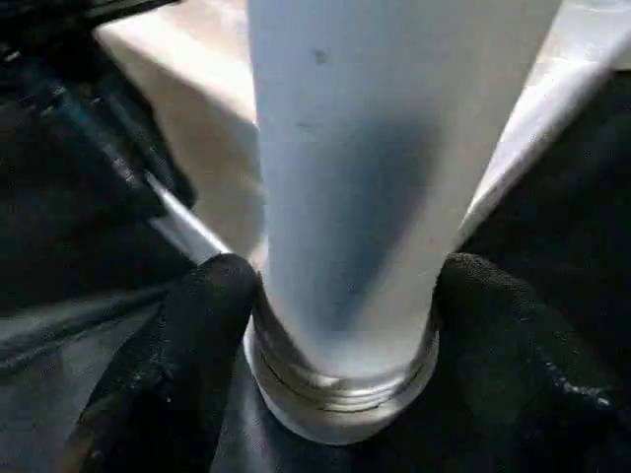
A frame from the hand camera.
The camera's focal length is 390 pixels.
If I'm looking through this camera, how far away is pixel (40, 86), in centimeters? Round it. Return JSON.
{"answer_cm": 15}
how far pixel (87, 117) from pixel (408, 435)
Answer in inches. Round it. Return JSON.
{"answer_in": 7}
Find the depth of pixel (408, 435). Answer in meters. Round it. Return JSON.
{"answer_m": 0.14}
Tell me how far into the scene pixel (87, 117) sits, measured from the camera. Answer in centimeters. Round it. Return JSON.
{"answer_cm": 15}
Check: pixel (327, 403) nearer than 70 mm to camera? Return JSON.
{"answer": false}
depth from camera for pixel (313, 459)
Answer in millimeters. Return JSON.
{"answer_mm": 137}
